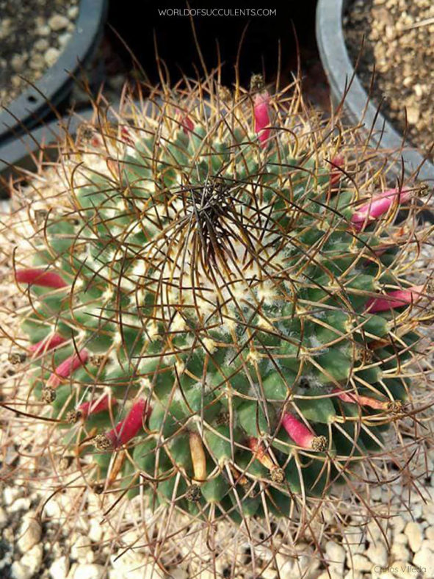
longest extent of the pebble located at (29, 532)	1.2 centimetres
